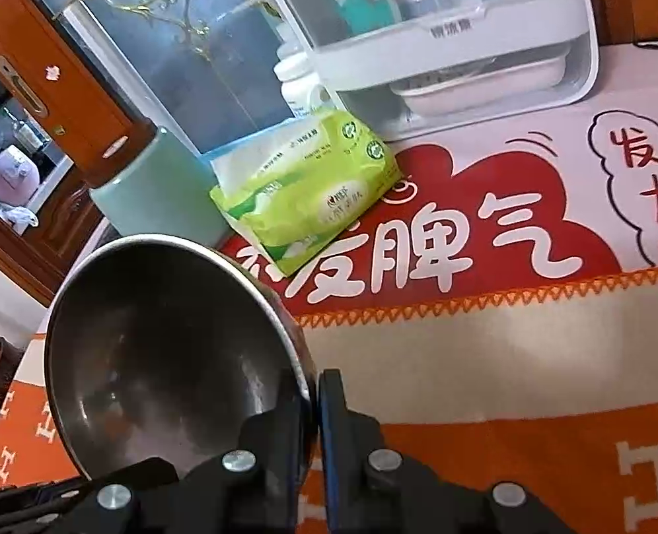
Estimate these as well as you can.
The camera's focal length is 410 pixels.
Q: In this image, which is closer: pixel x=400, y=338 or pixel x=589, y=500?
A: Pixel x=589, y=500
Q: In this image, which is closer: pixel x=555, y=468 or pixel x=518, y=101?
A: Pixel x=555, y=468
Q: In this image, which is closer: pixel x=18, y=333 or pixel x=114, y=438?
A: Pixel x=114, y=438
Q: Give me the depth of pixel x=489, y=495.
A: 6.8 cm
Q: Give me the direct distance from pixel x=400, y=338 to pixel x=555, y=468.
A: 12.1 cm
